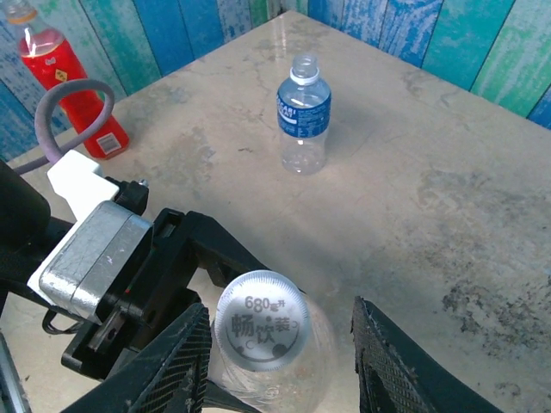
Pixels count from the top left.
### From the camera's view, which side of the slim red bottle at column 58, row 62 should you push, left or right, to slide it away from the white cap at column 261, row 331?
right

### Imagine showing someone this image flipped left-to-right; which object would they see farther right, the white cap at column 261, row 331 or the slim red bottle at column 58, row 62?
the slim red bottle

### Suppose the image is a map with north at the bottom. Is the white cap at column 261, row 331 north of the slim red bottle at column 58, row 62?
yes

